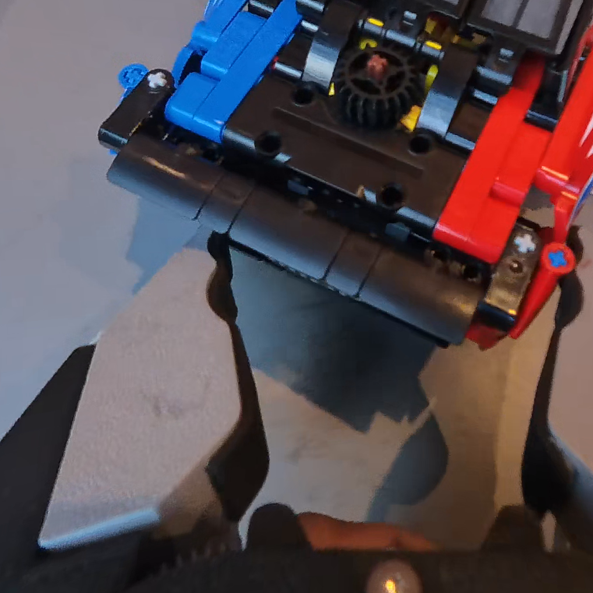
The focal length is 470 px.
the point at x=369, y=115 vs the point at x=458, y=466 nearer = point at x=369, y=115
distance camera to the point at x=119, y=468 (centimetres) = 7.4
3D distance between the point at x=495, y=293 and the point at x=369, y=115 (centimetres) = 5.1
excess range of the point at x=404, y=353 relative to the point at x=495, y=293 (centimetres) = 6.8
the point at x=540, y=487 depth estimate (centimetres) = 7.0
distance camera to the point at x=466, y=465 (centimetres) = 15.6
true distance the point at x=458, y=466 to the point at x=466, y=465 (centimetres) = 0.3
